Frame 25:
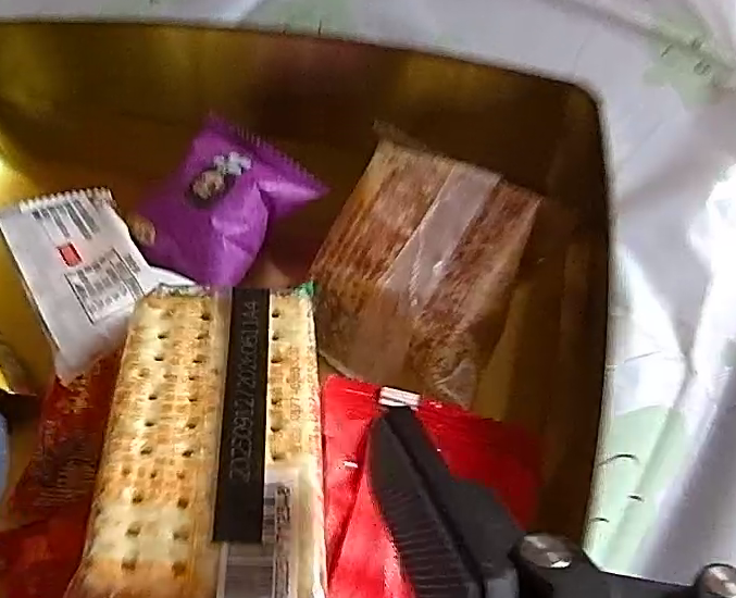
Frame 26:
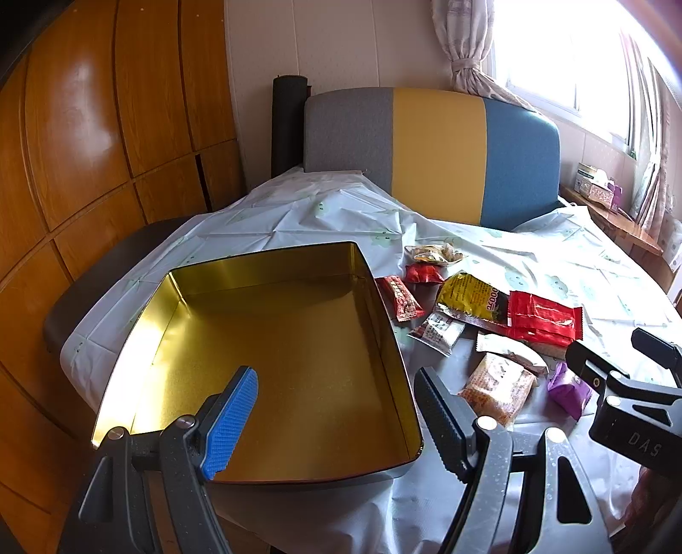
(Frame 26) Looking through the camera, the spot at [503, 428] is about 2.5in away.
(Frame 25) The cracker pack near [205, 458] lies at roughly 5.4in from the camera.
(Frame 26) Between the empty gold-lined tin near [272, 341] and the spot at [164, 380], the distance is 5.6in.
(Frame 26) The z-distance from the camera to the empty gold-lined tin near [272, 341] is 11.2in.
